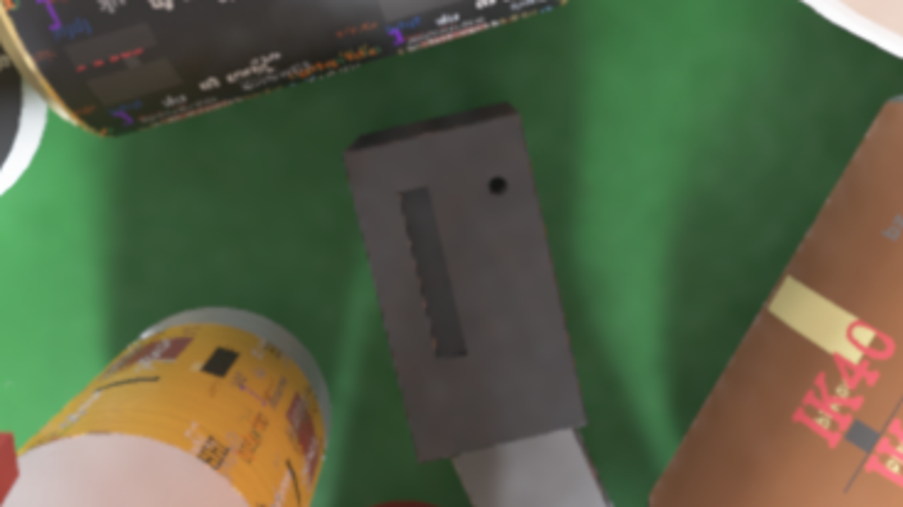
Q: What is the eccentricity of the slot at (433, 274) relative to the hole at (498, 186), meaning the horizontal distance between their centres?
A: 0.9 in
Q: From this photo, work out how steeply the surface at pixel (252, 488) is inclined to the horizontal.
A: 90 degrees
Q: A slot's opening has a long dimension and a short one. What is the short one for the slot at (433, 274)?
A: 0.3 in
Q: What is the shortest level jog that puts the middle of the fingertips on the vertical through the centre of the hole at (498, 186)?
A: 0.8 in
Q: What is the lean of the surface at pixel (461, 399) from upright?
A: 90 degrees
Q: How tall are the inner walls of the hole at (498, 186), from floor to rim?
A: 0.3 in
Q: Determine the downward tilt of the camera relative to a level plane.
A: 78 degrees
